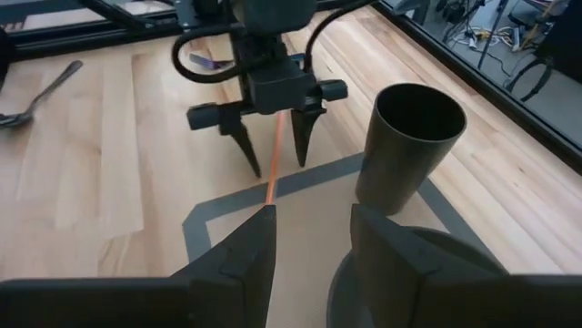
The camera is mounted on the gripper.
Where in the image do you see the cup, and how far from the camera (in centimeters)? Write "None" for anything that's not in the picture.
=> (410,145), 23.3 cm
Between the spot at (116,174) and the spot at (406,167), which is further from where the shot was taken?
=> spot at (116,174)
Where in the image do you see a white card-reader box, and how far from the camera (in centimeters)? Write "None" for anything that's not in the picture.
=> None
